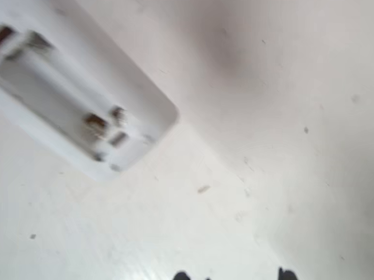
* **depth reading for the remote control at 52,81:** 5 inches.
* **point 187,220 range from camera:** 8 inches.
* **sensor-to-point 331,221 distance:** 7 inches.
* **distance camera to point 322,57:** 8 inches.
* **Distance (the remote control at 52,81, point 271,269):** 5 inches.
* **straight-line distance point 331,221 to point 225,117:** 3 inches.
